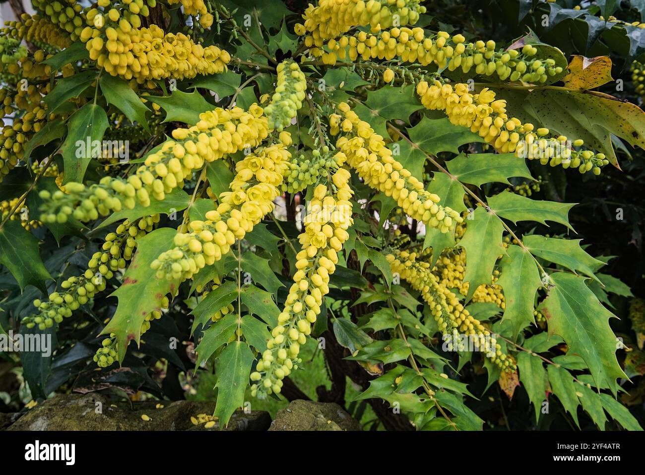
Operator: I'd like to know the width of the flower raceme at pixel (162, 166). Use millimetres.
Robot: Around 25 mm across.
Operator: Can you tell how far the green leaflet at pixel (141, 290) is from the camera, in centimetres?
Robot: The camera is 42.4 cm from the green leaflet at pixel (141, 290).
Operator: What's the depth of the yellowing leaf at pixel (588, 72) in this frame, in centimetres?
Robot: About 52.0 cm.
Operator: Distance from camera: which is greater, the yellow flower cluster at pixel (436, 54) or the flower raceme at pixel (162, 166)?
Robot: The yellow flower cluster is the farther one.
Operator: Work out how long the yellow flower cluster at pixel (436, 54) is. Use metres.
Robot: It comes to about 0.192 m.
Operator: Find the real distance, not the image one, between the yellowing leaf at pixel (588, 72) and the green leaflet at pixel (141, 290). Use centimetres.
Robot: approx 39.2 cm
